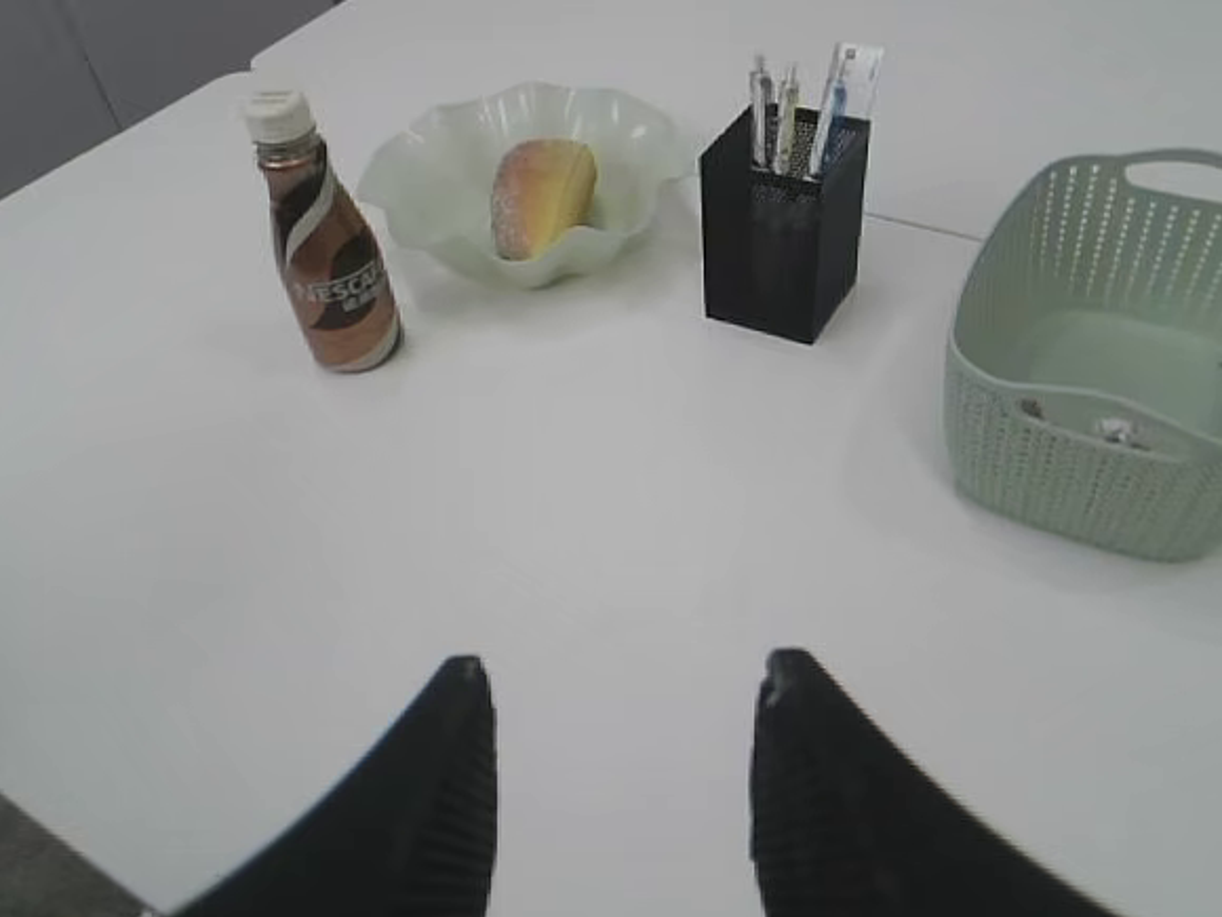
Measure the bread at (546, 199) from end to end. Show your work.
True size ≈ 6.6 cm
Endpoints: (491, 199), (590, 199)
Size in pixels = 590 − 491 = 99 px
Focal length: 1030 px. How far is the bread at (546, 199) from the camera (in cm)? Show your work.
Distance from the camera = focal length × true size / size in pixels = 1030 × 6.6 / 99 = 68.7 cm
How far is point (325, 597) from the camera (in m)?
0.514
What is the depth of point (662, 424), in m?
0.576
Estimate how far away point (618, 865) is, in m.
0.404
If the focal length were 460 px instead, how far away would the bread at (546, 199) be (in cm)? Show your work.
Distance from the camera = focal length × true size / size in pixels = 460 × 6.6 / 99 = 30.7 cm
